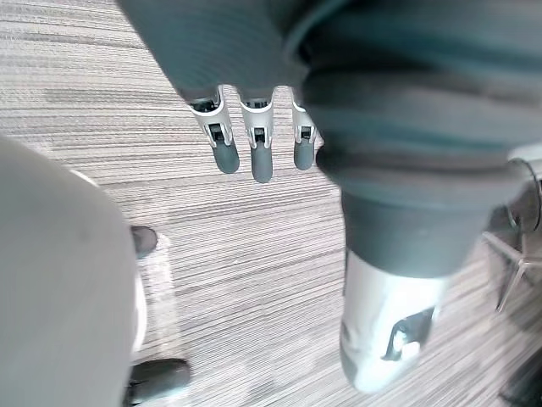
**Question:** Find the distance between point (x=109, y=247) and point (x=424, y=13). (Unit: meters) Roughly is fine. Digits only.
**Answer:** 0.18

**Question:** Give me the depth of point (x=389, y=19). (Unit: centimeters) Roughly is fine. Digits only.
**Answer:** 4

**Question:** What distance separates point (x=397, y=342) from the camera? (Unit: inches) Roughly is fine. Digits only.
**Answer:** 3

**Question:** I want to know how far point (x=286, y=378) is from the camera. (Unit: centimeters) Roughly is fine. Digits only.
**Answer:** 58

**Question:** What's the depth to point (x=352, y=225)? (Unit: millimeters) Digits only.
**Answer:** 65

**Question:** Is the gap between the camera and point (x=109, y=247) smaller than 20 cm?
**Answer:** Yes.

